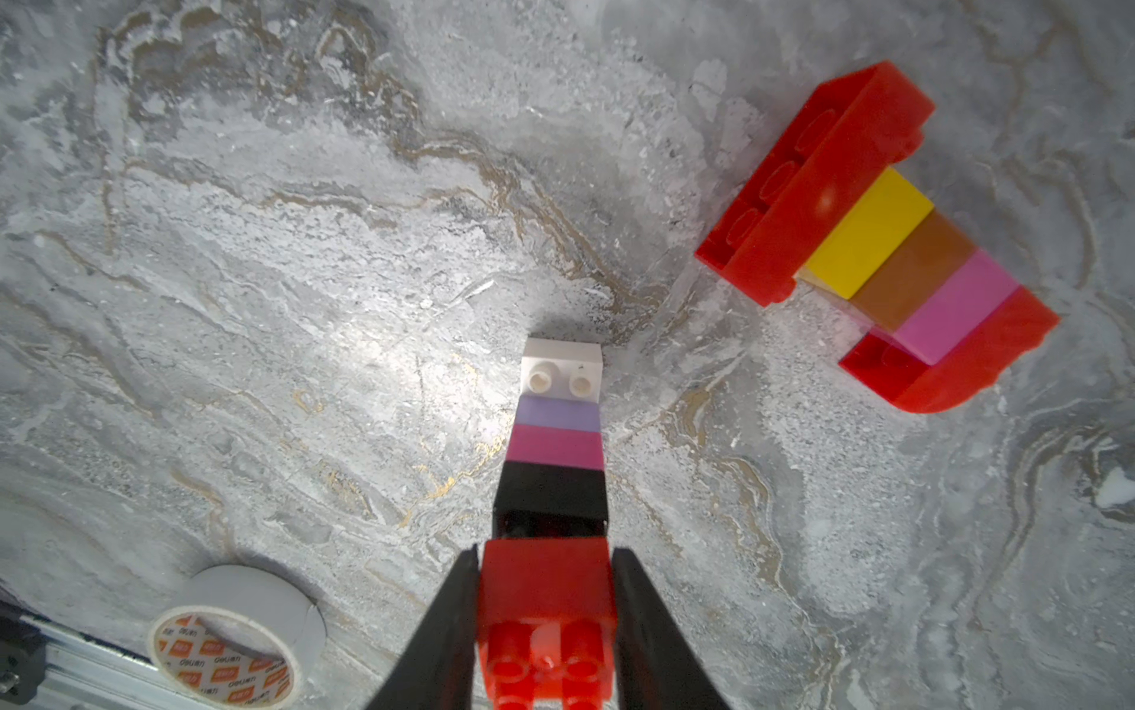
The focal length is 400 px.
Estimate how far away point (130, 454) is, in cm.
20.2
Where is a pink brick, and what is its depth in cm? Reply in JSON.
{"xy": [979, 287], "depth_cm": 12.2}
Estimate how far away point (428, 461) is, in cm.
19.4
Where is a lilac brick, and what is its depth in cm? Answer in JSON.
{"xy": [550, 412], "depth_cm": 14.5}
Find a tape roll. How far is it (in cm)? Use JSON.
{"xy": [234, 602], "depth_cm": 21.2}
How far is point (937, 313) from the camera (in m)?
0.125
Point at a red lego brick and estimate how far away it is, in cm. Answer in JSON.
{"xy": [853, 131], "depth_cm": 10.9}
